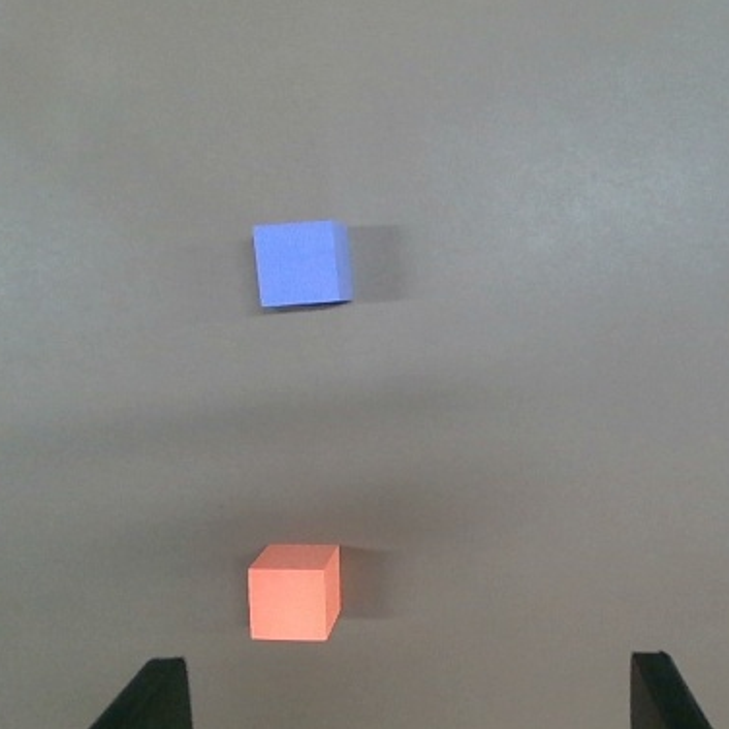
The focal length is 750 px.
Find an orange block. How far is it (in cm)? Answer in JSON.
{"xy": [295, 592], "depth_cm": 59.5}
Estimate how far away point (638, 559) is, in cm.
64.2
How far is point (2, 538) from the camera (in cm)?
66.5
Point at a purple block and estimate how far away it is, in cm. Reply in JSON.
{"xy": [303, 266], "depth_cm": 55.2}
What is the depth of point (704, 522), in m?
0.63
